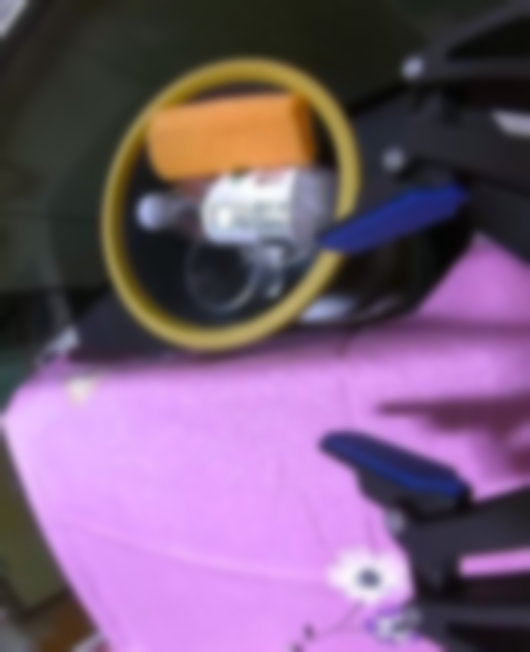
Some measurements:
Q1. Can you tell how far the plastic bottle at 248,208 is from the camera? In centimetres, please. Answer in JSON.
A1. {"estimate_cm": 22.0}

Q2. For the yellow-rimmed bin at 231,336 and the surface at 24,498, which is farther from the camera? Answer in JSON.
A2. {"estimate": "surface at 24,498"}

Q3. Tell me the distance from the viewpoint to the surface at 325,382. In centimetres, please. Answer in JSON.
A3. {"estimate_cm": 15.9}

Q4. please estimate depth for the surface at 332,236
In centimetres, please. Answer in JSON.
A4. {"estimate_cm": 10.9}

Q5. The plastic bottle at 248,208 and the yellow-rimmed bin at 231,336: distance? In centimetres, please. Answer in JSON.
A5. {"estimate_cm": 8.7}

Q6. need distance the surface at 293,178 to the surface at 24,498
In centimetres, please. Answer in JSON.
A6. {"estimate_cm": 187.9}

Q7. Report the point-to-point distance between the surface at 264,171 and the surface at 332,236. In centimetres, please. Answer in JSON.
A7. {"estimate_cm": 14.6}

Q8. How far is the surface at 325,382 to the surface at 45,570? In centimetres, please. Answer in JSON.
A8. {"estimate_cm": 193.4}

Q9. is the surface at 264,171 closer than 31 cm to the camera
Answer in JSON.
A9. {"estimate": true}

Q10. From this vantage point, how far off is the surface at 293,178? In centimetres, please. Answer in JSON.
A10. {"estimate_cm": 21.2}

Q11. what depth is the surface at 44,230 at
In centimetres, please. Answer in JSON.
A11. {"estimate_cm": 68.0}

